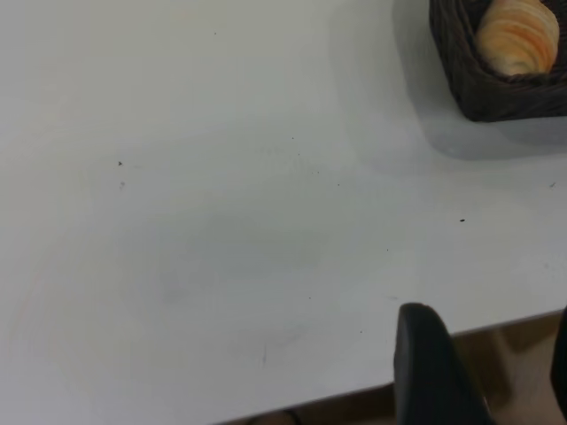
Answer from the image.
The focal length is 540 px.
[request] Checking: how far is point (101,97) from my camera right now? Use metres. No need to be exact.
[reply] 0.51 metres
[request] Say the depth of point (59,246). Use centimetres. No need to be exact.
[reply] 45 centimetres
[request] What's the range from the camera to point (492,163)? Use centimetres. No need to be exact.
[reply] 48 centimetres
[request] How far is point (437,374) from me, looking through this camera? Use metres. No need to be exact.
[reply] 0.09 metres
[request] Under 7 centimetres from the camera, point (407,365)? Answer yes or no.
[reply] no
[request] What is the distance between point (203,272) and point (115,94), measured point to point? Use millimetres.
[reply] 197 millimetres
